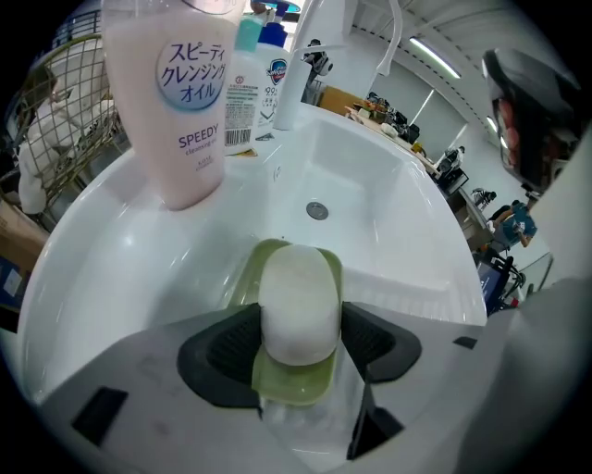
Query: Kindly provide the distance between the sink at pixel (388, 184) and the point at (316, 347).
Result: 44.3 centimetres
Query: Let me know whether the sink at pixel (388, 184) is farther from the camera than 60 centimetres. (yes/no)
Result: no
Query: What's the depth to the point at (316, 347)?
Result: It's 7.6 centimetres away.
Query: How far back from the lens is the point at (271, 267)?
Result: The point at (271, 267) sits about 9.8 centimetres away.
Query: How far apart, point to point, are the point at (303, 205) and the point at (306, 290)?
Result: It comes to 27.1 centimetres.
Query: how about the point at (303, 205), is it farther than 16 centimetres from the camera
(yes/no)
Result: yes
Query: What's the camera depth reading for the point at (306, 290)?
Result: It's about 8.9 centimetres away.
